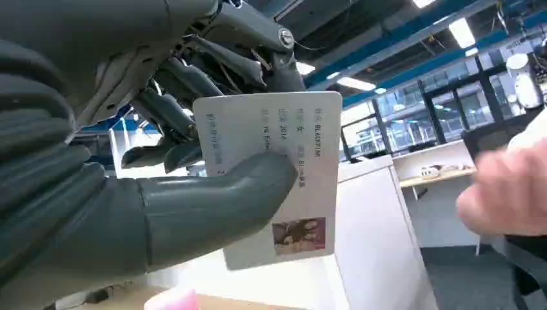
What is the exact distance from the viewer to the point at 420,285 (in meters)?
0.346

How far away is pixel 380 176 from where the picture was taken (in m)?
0.354

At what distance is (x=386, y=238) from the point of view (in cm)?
32.8

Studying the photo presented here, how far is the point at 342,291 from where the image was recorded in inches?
10.24

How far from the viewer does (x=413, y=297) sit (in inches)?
13.03

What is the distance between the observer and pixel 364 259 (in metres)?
0.291

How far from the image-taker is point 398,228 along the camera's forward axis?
35.1cm

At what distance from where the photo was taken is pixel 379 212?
0.332 m

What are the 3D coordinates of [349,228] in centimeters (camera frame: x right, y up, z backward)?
(7.5, -7.5, -28.9)

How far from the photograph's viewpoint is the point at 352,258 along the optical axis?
0.280 metres
